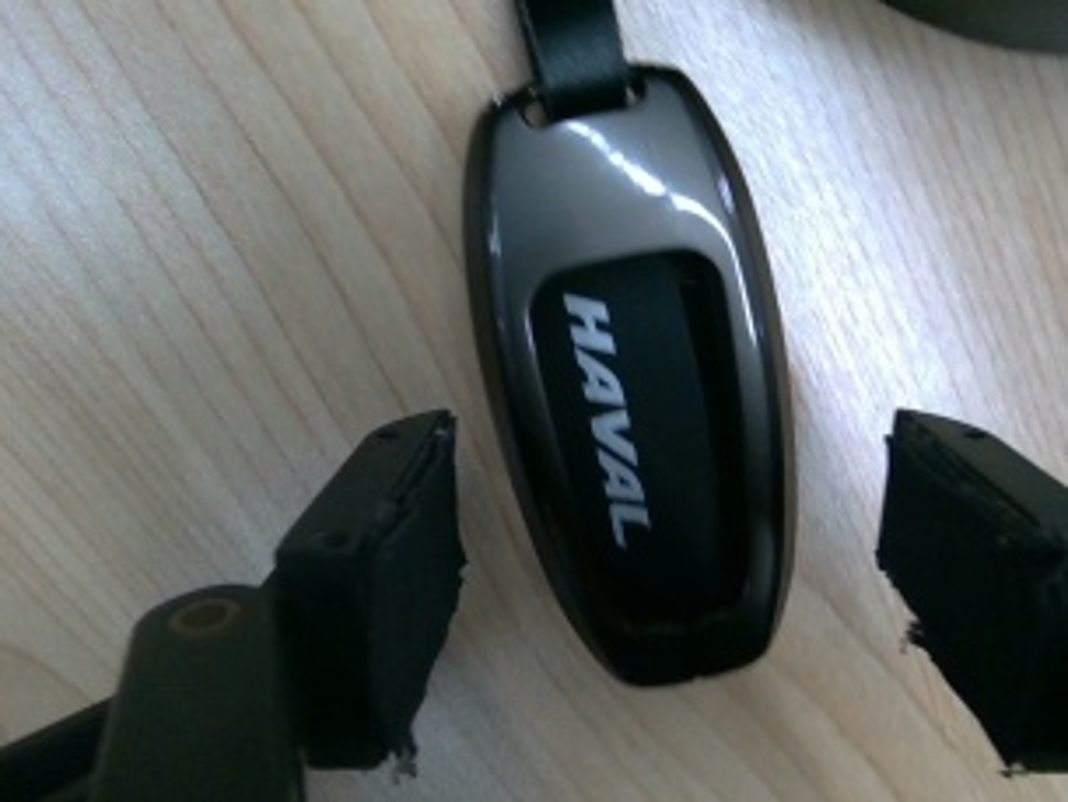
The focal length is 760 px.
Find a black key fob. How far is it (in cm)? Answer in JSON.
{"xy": [625, 299], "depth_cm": 10.7}
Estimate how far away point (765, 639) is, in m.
0.12
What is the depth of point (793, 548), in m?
0.12
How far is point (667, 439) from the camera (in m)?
0.11
